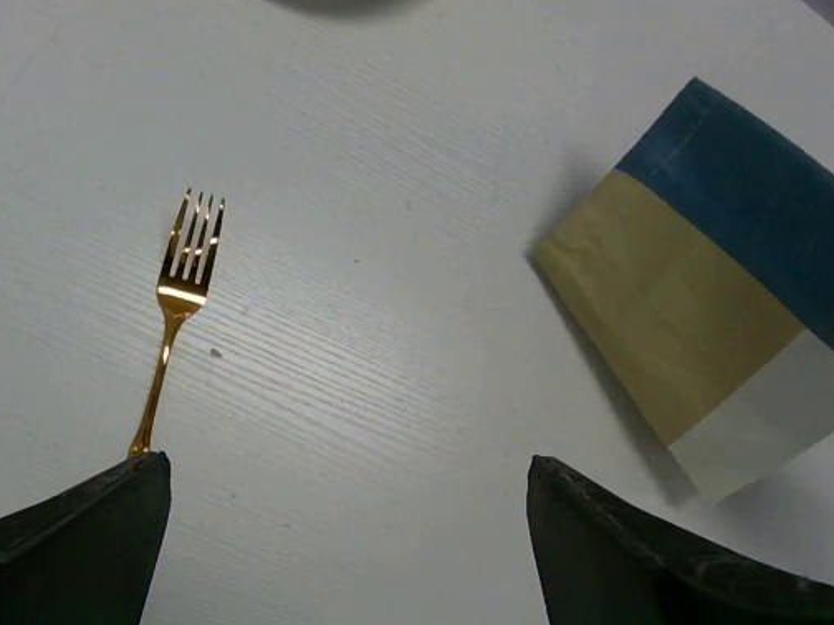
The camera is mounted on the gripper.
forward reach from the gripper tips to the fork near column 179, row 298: 7in
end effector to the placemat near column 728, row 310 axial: 8in
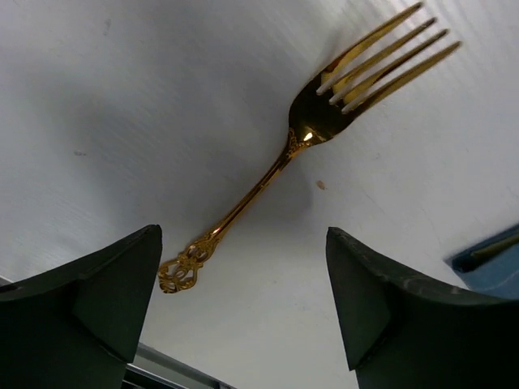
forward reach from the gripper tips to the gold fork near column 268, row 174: 1in
